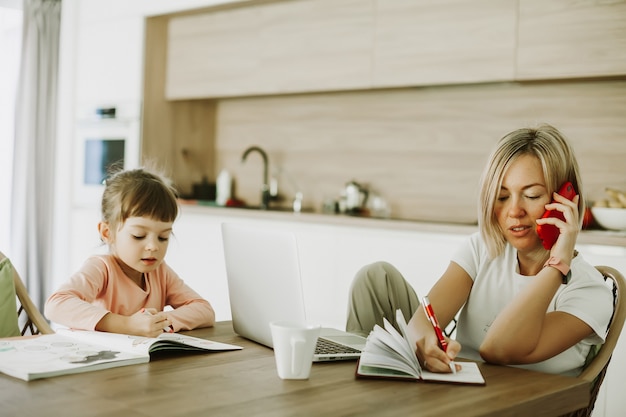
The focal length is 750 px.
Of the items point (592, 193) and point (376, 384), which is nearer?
point (376, 384)

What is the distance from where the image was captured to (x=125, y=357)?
139 cm

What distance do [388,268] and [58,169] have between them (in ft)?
11.7

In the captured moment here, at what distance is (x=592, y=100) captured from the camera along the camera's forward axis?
135 inches

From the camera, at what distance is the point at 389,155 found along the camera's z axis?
13.7 feet

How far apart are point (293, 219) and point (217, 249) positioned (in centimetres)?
57

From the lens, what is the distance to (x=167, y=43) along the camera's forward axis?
15.6ft

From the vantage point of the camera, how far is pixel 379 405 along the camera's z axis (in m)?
1.19

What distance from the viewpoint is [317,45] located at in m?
4.01

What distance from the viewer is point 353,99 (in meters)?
4.30

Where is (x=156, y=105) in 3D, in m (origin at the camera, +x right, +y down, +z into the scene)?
(-0.99, -0.65, 4.75)

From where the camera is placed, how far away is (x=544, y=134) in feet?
6.02

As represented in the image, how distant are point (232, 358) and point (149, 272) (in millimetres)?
638

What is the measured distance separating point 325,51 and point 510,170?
233 cm

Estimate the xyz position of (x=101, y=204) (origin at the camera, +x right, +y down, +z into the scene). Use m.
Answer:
(-0.59, -0.01, 2.09)

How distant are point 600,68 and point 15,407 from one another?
2.70 metres

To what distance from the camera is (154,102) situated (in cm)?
473

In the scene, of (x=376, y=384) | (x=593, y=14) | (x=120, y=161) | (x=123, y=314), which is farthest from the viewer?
(x=120, y=161)

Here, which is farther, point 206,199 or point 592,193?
point 206,199

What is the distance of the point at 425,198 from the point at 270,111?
1238mm

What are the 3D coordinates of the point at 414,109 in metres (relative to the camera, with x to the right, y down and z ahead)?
(0.55, -0.53, 4.05)

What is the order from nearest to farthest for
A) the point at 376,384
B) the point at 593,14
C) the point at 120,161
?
1. the point at 376,384
2. the point at 593,14
3. the point at 120,161

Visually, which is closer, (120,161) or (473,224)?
(473,224)
